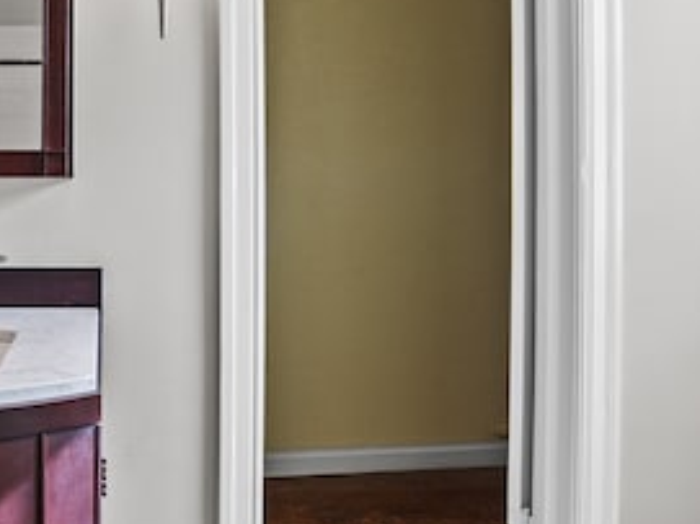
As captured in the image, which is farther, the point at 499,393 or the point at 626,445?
the point at 499,393

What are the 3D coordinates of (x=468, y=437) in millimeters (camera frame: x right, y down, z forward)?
(443, 657, 3533)

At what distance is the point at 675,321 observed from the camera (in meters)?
1.89

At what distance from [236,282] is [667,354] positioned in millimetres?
890

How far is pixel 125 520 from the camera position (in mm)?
1792

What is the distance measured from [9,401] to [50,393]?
0.18 feet

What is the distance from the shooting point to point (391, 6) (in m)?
3.26

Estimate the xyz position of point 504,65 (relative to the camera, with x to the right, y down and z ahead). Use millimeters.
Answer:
(584, -751, 3363)

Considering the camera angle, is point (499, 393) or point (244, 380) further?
point (499, 393)

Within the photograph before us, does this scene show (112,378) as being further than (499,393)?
No

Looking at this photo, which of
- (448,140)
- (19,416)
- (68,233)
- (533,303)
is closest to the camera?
(19,416)

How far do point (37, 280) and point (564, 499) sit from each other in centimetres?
117

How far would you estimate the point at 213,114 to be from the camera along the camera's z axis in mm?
1725

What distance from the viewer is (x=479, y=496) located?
126 inches

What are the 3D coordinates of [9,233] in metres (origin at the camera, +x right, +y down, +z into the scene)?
(-0.67, -0.06, 1.70)

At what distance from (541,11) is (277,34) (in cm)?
150

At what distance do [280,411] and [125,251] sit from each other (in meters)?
1.75

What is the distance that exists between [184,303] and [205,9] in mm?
587

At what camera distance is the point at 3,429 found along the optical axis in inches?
46.0

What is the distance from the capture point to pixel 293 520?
294 centimetres

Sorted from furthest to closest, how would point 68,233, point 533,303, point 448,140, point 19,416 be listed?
point 448,140 → point 533,303 → point 68,233 → point 19,416

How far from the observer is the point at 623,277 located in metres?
1.86

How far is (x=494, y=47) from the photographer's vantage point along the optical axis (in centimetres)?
335
